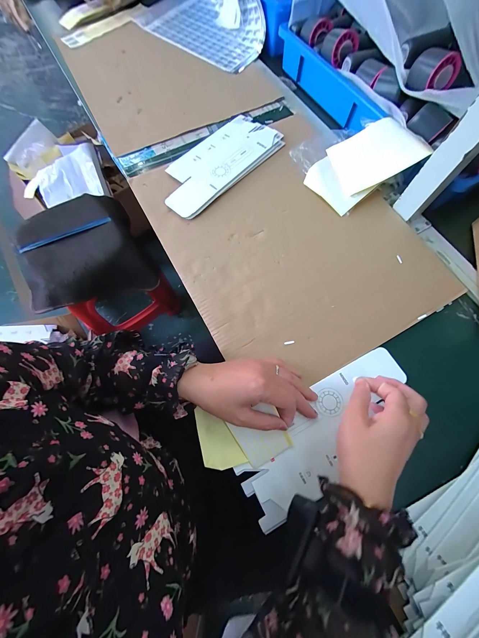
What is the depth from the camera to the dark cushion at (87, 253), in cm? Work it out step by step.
Edges: (32, 304), (159, 273)
True size across the view ≈ 41.8 cm
Size in the image = √((159 - 32)² + (304 - 273)²) = 131 px
Focal length ≈ 250 px
Distance = focal length × true size / size in the image = 250 × 41.8 / 131 = 79.8 cm
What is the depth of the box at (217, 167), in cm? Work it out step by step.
Edges: (166, 205), (265, 125)
True size across the view ≈ 25.4 cm
Size in the image = √((265 - 166)² + (205 - 125)²) = 127 px
Distance = focal length × true size / size in the image = 250 × 25.4 / 127 = 50.0 cm
